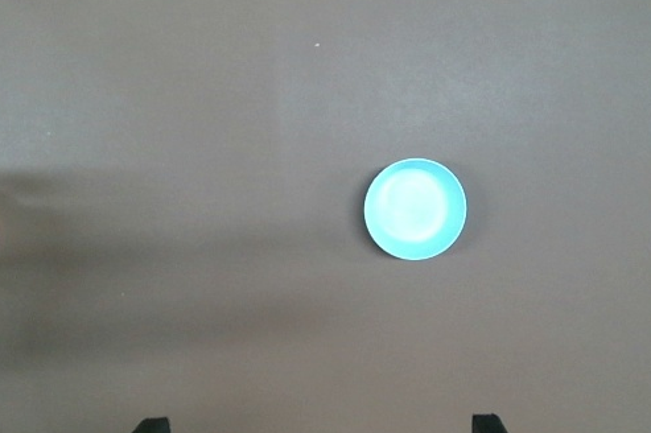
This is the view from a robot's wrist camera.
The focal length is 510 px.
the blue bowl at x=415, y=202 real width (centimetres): 12.0
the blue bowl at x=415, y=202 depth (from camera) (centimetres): 62.4
